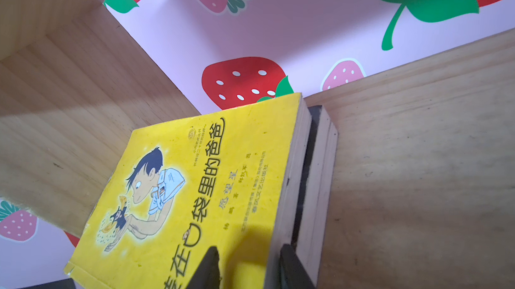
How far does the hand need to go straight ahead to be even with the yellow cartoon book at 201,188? The yellow cartoon book at 201,188: 2.1 inches.
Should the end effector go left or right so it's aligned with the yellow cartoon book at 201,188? Left, judging by the image.
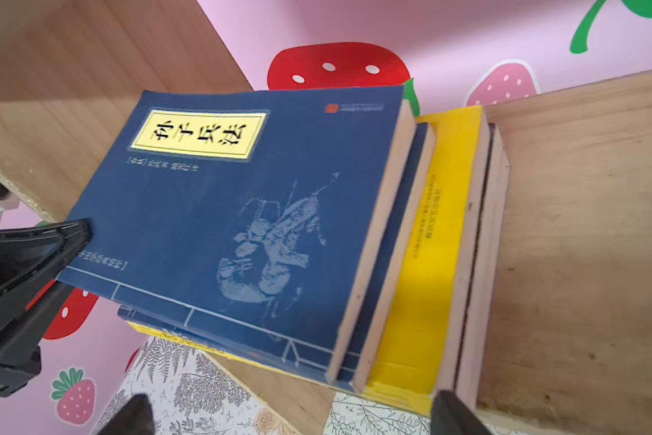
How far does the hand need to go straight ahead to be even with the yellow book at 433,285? The yellow book at 433,285: 2.3 inches.
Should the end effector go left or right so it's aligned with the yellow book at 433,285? Right, judging by the image.
